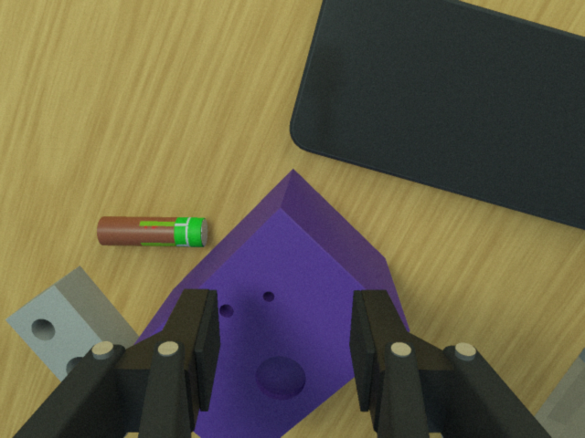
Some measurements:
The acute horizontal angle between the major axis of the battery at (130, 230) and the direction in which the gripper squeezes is 1 degree.
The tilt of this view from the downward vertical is 17 degrees.
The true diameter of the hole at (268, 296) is 0.4 cm.
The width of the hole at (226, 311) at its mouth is 0.5 cm.
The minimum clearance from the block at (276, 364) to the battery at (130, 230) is 0.4 cm.
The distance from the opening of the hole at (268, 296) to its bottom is 0.6 cm.
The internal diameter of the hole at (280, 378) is 1.9 cm.
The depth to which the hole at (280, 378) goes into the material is 0.3 cm.
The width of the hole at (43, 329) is 1.2 cm.
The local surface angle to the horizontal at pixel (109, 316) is 90 degrees.
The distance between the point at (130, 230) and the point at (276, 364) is 9.8 cm.
